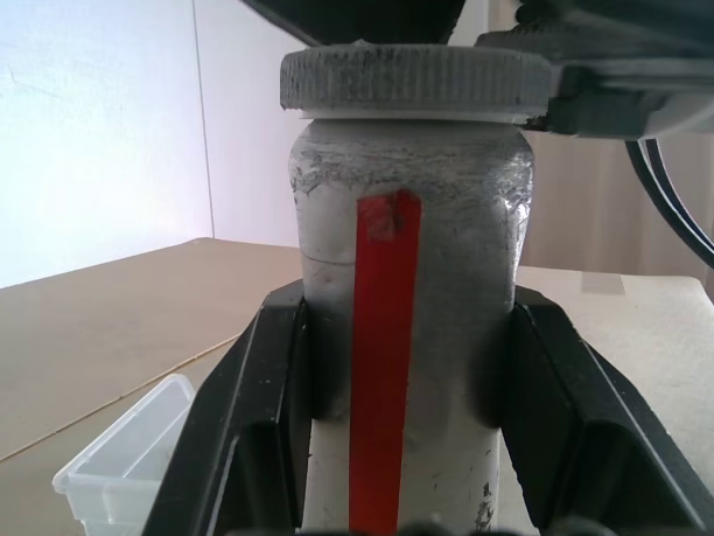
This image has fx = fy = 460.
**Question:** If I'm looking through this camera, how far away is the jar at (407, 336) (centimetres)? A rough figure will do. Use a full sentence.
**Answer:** Measured from the camera, the jar at (407, 336) is 7 cm away.

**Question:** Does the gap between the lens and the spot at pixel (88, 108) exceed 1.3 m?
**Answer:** no

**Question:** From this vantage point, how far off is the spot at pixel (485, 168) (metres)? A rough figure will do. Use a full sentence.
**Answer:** Along the camera's viewing axis, the spot at pixel (485, 168) is 0.07 m out.

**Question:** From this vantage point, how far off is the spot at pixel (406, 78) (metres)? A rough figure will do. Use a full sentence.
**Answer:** The camera sees the spot at pixel (406, 78) at a depth of 0.06 m.

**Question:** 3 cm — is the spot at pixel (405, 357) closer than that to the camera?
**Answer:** no

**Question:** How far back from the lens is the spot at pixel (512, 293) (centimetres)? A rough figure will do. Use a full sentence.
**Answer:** The camera sees the spot at pixel (512, 293) at a depth of 8 cm.

